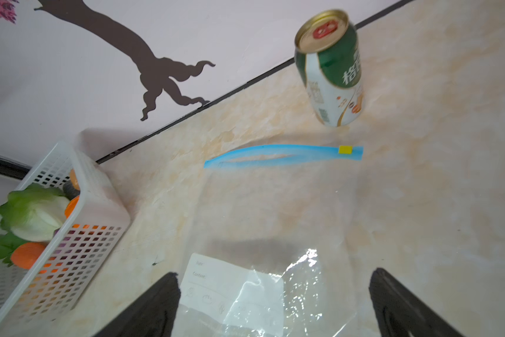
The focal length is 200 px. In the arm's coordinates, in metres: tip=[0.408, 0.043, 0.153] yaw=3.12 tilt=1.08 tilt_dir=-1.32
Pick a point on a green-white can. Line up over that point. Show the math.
Green-white can: pixel (326, 41)
Spot straight below the gripper: (332, 288)
Offset right in the picture ≈ 0.050 m, after correcting for the viewing angle (in raw pixels, the point is left of the landing spot)
Offset up in the picture ≈ 0.187 m
Picture right, in the arm's axes = (cos(yaw), sin(yaw)) = (cos(3.12), sin(3.12)) = (-1.000, 0.022)
Picture up, in the arm's axes = (-sin(yaw), cos(yaw)) = (-0.022, -1.000)
Move = offset right · picture right + offset up · picture up = 0.050 · (-1.000, 0.022) + 0.187 · (-0.022, -1.000) = (-0.054, -0.186) m
Target = tip + move = (0.408, 0.043) + (-0.054, -0.186) = (0.354, -0.143) m
Distance to move = √((-0.054)² + (-0.186)²) = 0.194 m
Lined up before the move (within 0.02 m)? 0.194 ≥ 0.02, so no
